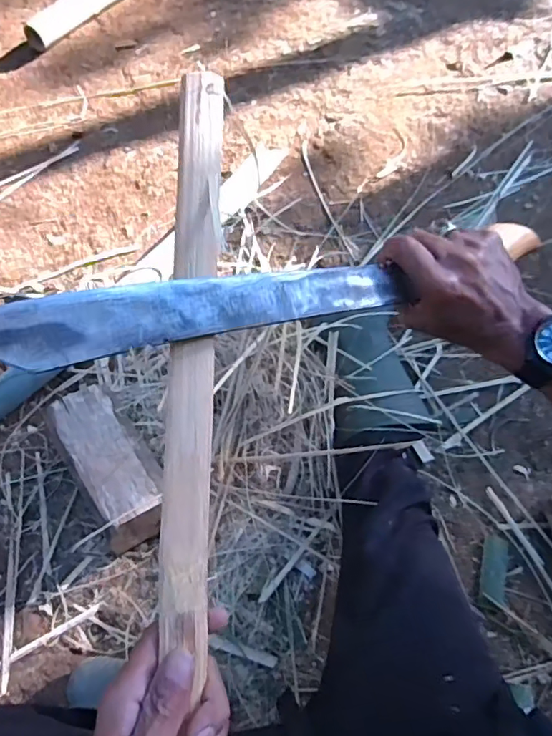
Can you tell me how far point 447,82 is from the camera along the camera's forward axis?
5.380 ft

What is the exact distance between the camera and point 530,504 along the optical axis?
92.8 centimetres

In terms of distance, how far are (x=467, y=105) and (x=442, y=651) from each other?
148.9 cm

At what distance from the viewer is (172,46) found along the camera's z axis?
1820mm

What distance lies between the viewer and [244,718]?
0.752m

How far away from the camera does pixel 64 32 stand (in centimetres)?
189.5

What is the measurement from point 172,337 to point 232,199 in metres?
1.109

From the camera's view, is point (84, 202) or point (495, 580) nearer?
point (495, 580)

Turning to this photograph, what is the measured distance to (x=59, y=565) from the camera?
90.9 cm

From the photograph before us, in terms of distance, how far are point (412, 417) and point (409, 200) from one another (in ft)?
2.193

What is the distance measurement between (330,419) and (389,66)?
1317mm

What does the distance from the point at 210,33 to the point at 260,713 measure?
200.3cm

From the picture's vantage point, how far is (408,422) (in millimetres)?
896

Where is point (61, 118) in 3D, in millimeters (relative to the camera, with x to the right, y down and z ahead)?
(-663, -768, 1648)

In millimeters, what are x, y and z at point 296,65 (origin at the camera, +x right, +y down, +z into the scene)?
(65, -962, 1733)

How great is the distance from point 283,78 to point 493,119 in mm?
643

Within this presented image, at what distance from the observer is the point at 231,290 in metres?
0.348

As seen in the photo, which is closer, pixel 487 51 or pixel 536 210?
pixel 536 210

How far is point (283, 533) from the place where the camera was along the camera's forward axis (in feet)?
2.950

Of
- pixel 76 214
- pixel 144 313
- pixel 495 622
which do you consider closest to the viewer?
pixel 144 313

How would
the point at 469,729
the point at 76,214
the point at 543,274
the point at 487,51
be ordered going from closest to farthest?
the point at 469,729 < the point at 543,274 < the point at 76,214 < the point at 487,51

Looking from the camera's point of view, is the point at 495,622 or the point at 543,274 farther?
the point at 543,274

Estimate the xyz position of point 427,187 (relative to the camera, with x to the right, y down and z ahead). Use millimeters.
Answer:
(379, -452, 1379)
